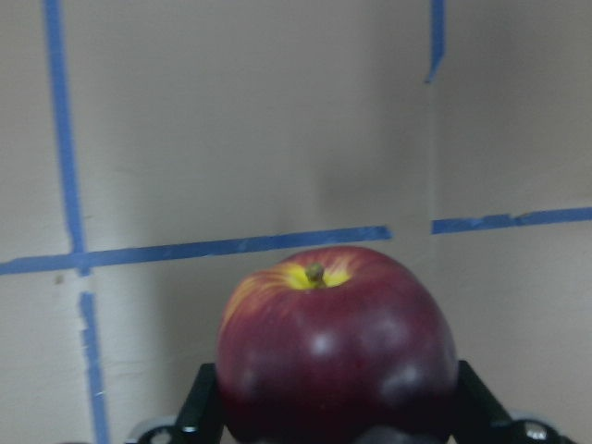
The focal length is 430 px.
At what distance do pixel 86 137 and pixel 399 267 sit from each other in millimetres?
210

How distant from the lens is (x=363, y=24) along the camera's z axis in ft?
0.922

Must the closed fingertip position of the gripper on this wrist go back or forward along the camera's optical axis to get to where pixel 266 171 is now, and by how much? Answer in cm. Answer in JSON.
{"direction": "forward", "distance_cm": 12.5}

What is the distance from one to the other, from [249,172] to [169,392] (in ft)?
0.530

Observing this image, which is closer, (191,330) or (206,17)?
(206,17)

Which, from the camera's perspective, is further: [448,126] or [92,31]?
[448,126]

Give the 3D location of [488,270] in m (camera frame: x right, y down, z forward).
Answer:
(0.139, 0.034, 0.313)

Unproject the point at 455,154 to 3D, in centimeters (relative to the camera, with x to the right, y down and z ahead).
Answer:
(10.9, -4.9, 29.9)

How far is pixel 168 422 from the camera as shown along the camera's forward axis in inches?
11.71

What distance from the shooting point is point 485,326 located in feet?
1.043

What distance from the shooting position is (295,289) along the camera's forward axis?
0.503 feet

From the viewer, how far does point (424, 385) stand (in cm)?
13.6

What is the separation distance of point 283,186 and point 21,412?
0.762 feet

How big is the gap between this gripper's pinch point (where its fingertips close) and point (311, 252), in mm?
52

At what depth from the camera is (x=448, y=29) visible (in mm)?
288

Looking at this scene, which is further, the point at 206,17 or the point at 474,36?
the point at 474,36

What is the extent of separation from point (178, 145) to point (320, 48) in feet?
0.368

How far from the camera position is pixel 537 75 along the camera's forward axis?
11.78 inches

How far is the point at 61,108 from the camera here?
0.266 meters

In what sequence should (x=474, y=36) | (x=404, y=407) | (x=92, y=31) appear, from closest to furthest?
(x=404, y=407)
(x=92, y=31)
(x=474, y=36)

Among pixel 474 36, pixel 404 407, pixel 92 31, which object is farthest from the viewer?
pixel 474 36

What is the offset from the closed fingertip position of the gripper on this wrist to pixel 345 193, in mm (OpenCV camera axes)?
(20, -78, 133)

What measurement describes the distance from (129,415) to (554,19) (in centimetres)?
40.2

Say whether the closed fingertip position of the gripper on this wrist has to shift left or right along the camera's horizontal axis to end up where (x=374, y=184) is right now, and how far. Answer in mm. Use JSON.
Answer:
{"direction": "right", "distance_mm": 40}

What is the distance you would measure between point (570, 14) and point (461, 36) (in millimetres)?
82

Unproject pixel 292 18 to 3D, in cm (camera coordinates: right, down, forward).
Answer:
(-0.4, -13.2, 27.6)

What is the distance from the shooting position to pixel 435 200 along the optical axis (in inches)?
11.86
